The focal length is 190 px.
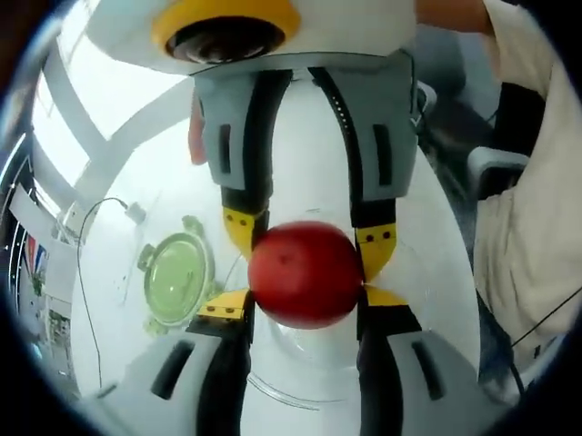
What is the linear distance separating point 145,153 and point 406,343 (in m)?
0.997

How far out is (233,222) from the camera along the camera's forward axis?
0.383ft

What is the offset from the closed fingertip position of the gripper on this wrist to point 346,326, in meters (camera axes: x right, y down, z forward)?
(0.051, 0.067, 0.036)

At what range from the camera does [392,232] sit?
9.3 cm

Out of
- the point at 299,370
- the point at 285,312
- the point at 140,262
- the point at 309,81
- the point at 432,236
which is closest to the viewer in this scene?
the point at 285,312

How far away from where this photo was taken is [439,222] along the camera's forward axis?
0.191m

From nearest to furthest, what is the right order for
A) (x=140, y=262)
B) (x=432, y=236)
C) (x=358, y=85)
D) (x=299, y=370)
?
(x=358, y=85) < (x=299, y=370) < (x=432, y=236) < (x=140, y=262)

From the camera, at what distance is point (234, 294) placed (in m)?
0.096

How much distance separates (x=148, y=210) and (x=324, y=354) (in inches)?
18.32

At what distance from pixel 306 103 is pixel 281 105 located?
70mm

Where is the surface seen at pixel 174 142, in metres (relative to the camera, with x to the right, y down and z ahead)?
(-0.448, -0.239, 0.561)

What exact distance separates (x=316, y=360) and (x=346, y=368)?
3.2 centimetres

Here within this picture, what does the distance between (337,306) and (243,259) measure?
0.552 ft

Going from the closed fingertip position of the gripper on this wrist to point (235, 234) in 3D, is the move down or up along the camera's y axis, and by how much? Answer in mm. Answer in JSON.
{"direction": "up", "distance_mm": 33}

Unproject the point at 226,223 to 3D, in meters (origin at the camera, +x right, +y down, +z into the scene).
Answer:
(-0.047, 0.010, 0.119)

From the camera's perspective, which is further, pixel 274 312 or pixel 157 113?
pixel 157 113

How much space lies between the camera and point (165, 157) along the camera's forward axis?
50.5 centimetres

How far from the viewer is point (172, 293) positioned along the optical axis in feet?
0.720

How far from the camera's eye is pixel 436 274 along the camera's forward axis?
0.161 m

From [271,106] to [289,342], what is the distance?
206 mm

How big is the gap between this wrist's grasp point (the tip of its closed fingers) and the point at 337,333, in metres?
0.092

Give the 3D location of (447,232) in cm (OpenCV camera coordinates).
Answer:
(18.2, 3.0, 18.1)

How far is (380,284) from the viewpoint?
0.578 ft

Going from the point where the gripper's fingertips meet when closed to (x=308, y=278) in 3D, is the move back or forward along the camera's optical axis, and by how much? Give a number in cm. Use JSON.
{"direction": "back", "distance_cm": 3.0}

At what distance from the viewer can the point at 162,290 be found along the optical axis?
0.746 ft

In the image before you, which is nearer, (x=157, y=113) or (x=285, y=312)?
(x=285, y=312)

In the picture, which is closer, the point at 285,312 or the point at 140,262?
the point at 285,312
